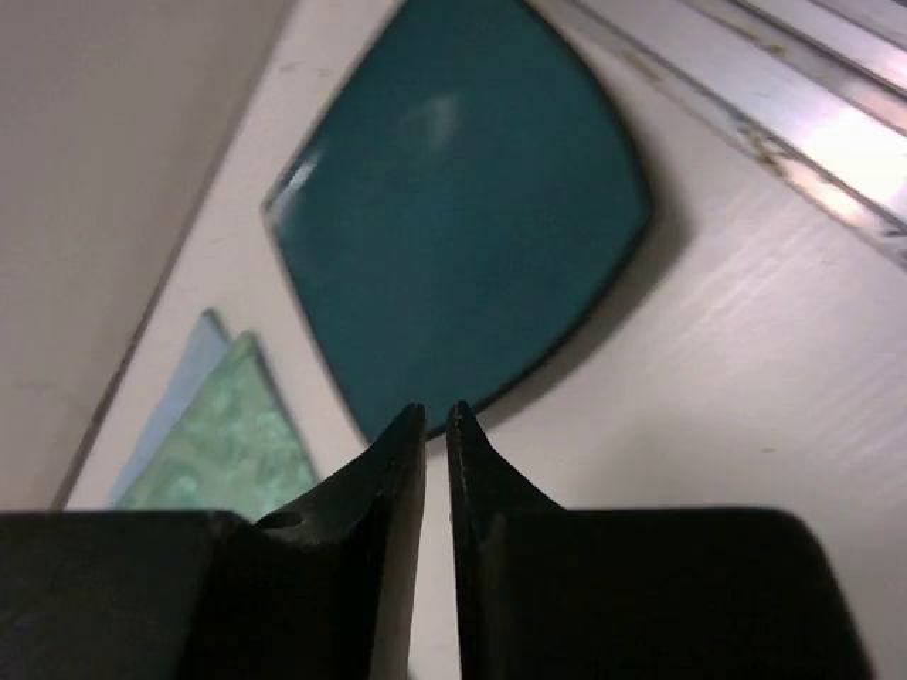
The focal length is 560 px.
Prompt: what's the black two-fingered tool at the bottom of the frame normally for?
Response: grasping and picking things up

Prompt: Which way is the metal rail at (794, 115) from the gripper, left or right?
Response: right

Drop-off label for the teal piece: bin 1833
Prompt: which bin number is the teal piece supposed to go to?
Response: The teal piece goes to bin 1833.

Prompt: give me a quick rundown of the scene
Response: A smooth dark teal piece with curved edges lies on a pale surface. Left of it are a mottled green piece and a light blue one, partly overlapping. Shiny metal strips with brownish marks run across the top right corner.

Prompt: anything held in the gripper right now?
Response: nothing visible between the fingers

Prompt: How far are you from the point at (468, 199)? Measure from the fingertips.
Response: about 12.0 cm

